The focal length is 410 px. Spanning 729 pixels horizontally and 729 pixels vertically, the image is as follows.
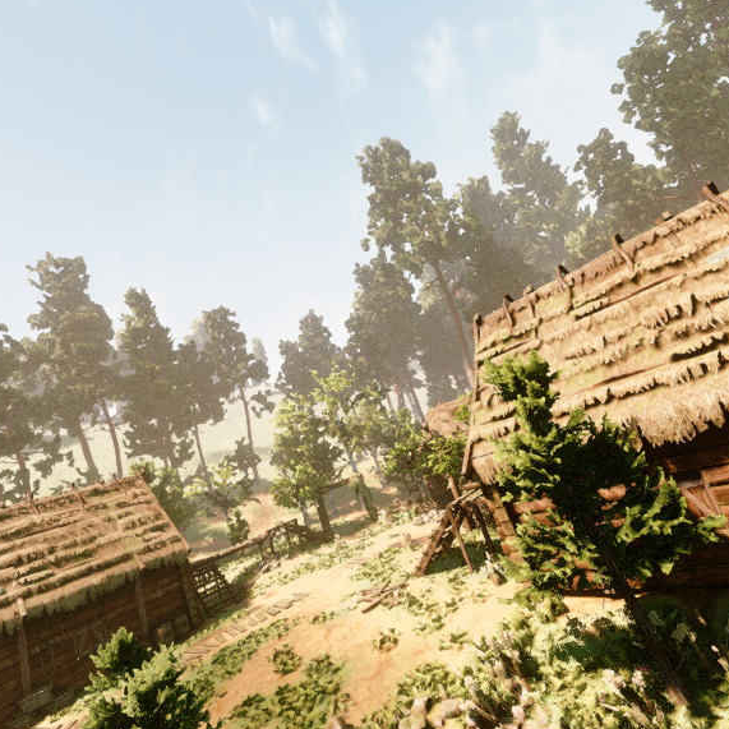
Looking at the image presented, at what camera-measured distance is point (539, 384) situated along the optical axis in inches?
302

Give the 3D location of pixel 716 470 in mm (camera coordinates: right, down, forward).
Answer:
(6865, 2049, 8305)

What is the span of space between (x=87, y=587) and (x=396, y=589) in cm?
1252

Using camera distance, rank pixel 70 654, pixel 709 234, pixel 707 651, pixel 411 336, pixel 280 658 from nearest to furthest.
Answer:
pixel 707 651 → pixel 709 234 → pixel 280 658 → pixel 70 654 → pixel 411 336

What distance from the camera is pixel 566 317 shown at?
1229 cm

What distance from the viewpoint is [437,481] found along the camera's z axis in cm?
3049

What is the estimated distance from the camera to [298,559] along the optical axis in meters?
24.4

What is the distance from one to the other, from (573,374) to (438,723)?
8285 mm

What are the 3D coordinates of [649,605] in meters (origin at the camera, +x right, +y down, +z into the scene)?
(5.74, 4.86, 8.63)

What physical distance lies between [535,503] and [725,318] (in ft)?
19.0

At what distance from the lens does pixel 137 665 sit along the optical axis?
784 cm

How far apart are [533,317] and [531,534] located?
7.97 meters

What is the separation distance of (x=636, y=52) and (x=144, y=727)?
78113mm

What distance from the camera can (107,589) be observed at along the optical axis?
16.7 m

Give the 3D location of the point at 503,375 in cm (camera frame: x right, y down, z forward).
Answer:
(283, 22, 847)

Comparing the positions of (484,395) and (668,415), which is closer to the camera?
(668,415)

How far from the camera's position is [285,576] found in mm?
21401

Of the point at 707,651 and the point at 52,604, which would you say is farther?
the point at 52,604

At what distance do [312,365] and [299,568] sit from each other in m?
54.5

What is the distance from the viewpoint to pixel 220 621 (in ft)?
60.1

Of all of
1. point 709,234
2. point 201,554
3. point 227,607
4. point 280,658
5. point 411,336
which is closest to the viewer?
point 709,234

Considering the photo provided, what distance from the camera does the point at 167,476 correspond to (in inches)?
1648
